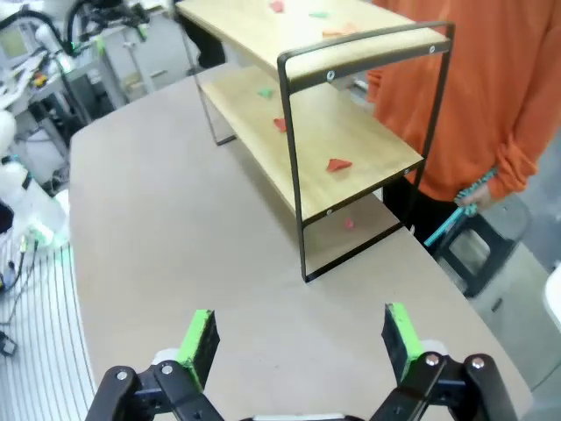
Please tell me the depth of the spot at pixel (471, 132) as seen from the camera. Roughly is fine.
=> 55 cm from the camera.
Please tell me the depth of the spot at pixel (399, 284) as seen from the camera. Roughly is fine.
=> 47 cm from the camera.
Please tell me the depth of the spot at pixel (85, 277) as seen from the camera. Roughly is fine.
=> 54 cm from the camera.
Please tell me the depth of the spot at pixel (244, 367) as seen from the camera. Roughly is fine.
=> 42 cm from the camera.
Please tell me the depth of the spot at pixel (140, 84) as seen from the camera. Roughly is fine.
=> 254 cm from the camera.
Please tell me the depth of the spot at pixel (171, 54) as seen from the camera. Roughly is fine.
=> 267 cm from the camera.
